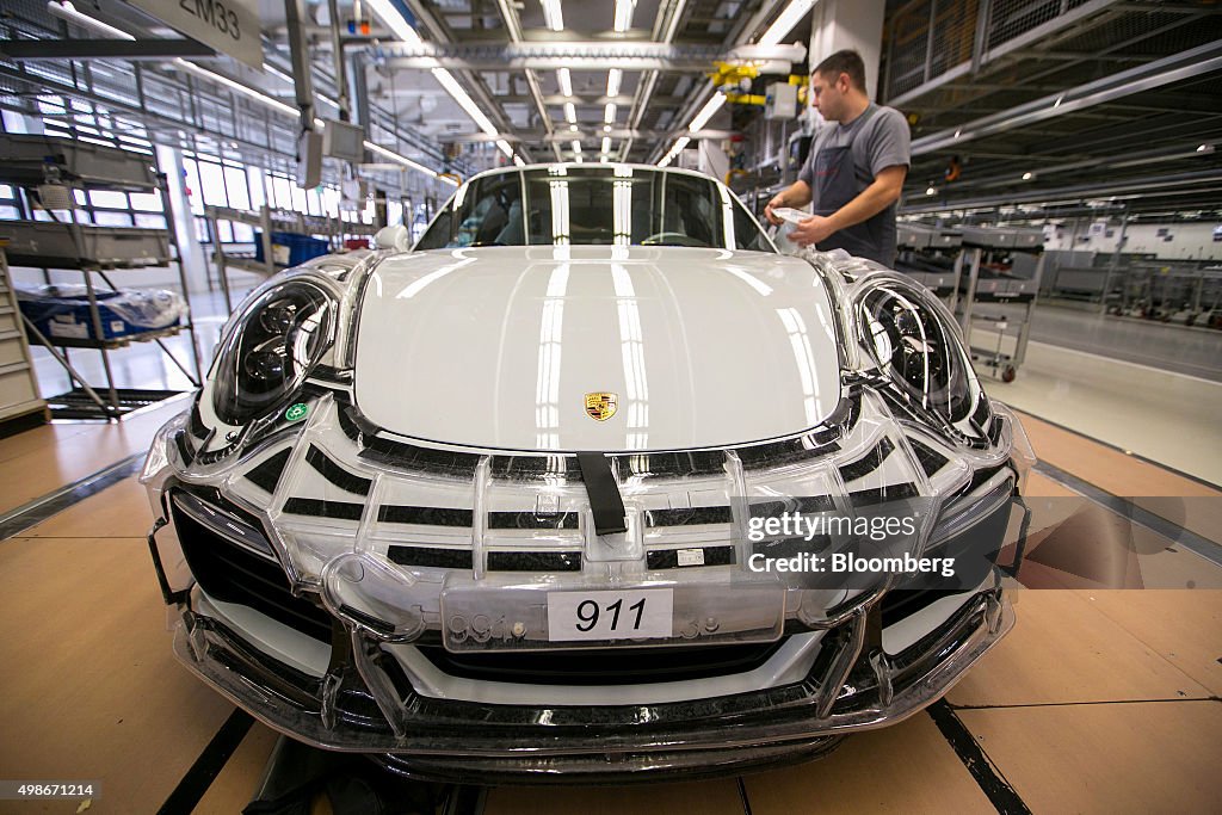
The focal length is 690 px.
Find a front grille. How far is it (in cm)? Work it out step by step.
Pixel: (604, 662)
Opposite edges: (427, 659), (783, 641)
Size in pixels = √((783 − 427)² + (659 − 641)²) = 356 px
Actual size ≈ 70.1 cm
Depth = focal length × actual size / size in pixels = 690 × 70.1 / 356 = 135.9 cm
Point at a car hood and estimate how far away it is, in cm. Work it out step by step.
Pixel: (597, 343)
Opposite edges: (358, 346), (834, 350)
Size in pixels = √((834 − 358)² + (350 − 346)²) = 476 px
Actual size ≈ 116.0 cm
Depth = focal length × actual size / size in pixels = 690 × 116.0 / 476 = 168.2 cm
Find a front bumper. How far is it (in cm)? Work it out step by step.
Pixel: (597, 729)
Opposite edges: (205, 680), (1012, 619)
Size in pixels = √((1012 − 205)² + (680 − 619)²) = 809 px
Actual size ≈ 151.3 cm
Depth = focal length × actual size / size in pixels = 690 × 151.3 / 809 = 129.0 cm
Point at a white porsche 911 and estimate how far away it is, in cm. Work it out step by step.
Pixel: (590, 489)
Opposite edges: (155, 501), (1023, 476)
Size in pixels = √((1023 − 155)² + (501 − 476)²) = 868 px
Actual size ≈ 179.6 cm
Depth = focal length × actual size / size in pixels = 690 × 179.6 / 868 = 142.8 cm
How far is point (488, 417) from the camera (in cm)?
149.9
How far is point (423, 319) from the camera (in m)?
1.745
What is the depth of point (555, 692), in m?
1.314
